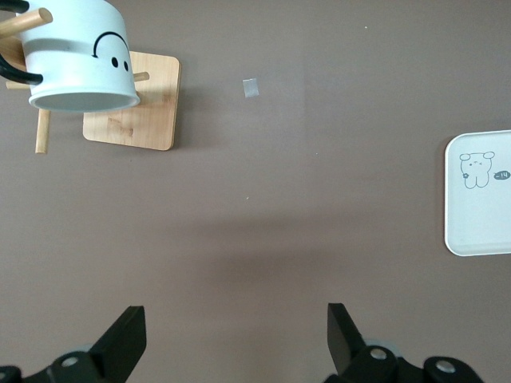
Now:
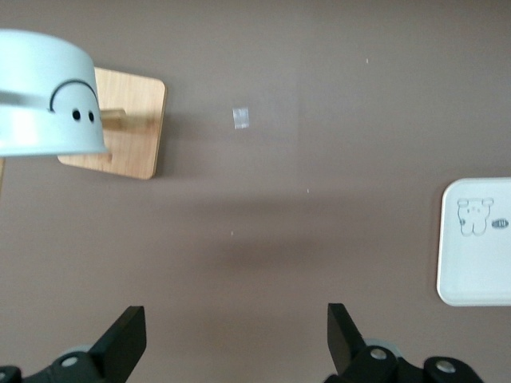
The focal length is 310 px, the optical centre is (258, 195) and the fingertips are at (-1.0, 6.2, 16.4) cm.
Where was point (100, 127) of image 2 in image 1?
[132, 77]
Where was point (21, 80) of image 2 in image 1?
[71, 30]
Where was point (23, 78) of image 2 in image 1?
[72, 28]
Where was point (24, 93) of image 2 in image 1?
[73, 41]
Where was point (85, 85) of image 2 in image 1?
[121, 39]
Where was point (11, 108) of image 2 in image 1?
[63, 54]
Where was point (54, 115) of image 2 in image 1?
[97, 60]
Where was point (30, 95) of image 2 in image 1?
[78, 42]
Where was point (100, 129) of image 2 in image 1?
[132, 79]
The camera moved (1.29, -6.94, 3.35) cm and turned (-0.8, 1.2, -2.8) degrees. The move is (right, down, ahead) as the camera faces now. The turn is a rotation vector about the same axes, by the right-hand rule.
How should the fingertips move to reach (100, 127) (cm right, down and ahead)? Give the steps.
Same point in image 1: (132, 77)
Lens distortion: small
Corrected for the turn = (132, 77) rotated by (0.8, -1.2, 2.8) degrees = (130, 65)
Parallax in y = 65 − 127 = -62 px
Pixels from centre = 65 − 195 = -130 px
Depth = (focal length × move down − pixels from centre × move ahead) / parallax = (310 × (-6.94) − (-130) × 3.35) / (-62) = (-2151.4 − (-435.5)) / (-62) = -1715.9 / (-62) = 27.7 cm
Right of the camera = (x − centre x) × depth / focal length = (100 − 258) × 27.7 / 310 = -14.1 cm
Down from the camera = (y − centre y) × depth / focal length = (127 − 195) × 27.7 / 310 = -6.1 cm
Offset = (right, down, depth) − fingertips = (-14.1, -6.1, 27.7) − (-1.0, 6.2, 16.4) = (-13.1, -12.3, 11.3) cm
Between the fingers? no
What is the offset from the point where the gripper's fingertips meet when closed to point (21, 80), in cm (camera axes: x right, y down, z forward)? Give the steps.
Same point in image 1: (71, 30)
Lens distortion: small
Corrected for the turn = (71, 30) rotated by (0.8, -1.2, 2.8) degrees = (69, 13)
Parallax in y = 13 − 80 = -67 px
Pixels from centre = 13 − 195 = -182 px
Depth = (focal length × move down − pixels from centre × move ahead) / parallax = (310 × (-6.94) − (-182) × 3.35) / (-67) = (-2151.4 − (-609.7)) / (-67) = -1541.7 / (-67) = 23.0 cm
Right of the camera ≈ -17.8 cm
Down from the camera ≈ -8.6 cm
Offset = (right, down, depth) − fingertips = (-17.8, -8.6, 23.0) − (-1.0, 6.2, 16.4) = (-16.8, -14.8, 6.6) cm
Between the fingers? no
